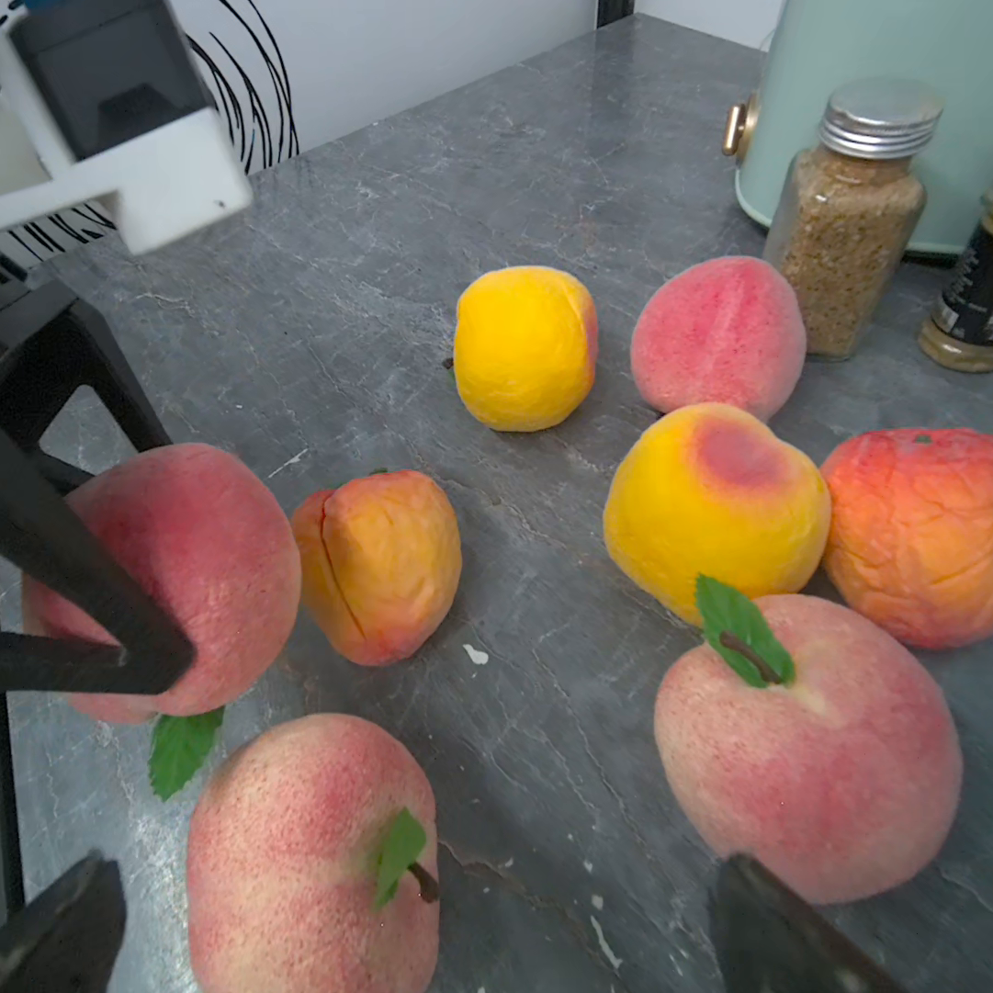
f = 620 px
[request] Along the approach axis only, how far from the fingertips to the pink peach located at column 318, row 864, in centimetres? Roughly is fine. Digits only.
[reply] 3
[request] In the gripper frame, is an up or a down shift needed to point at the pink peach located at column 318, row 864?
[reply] down
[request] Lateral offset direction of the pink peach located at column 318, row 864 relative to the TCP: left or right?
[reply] left
